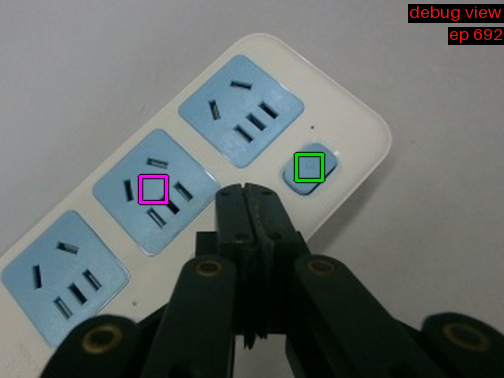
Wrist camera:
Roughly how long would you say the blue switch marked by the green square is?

1.8 cm

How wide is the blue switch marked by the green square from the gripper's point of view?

1.3 cm

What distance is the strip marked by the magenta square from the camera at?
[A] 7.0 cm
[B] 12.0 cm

[B]

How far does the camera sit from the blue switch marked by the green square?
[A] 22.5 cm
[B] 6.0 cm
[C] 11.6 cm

[C]

